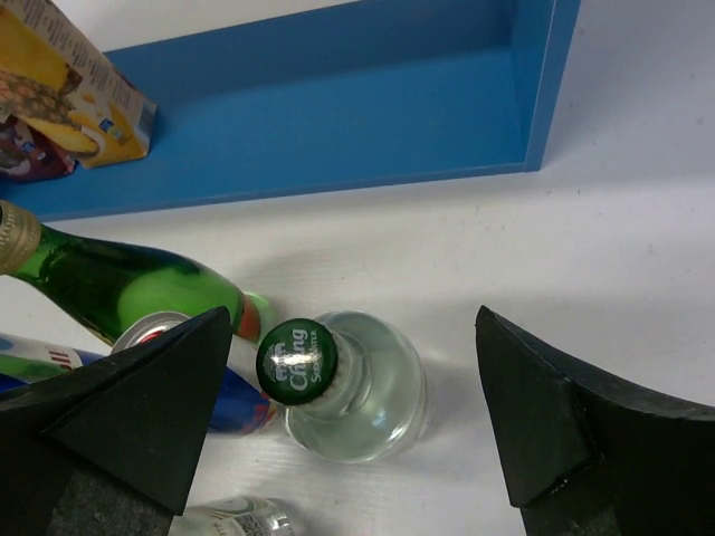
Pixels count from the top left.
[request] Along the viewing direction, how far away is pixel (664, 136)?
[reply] 12.1 in
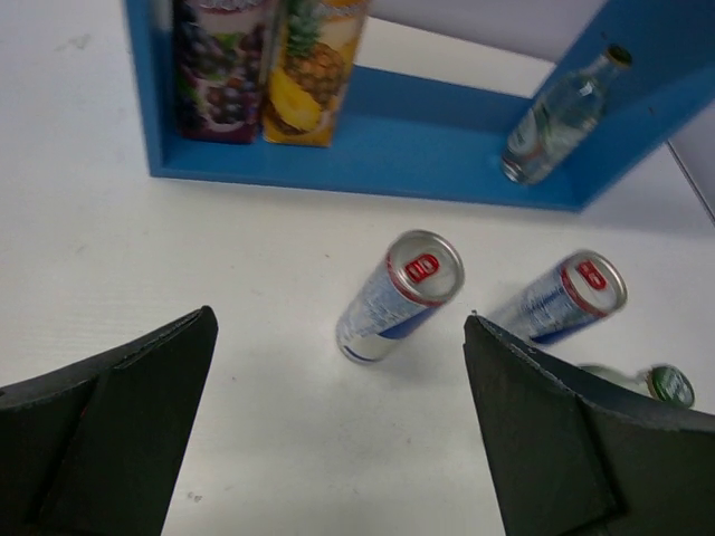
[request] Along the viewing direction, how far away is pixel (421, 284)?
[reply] 10.7 in
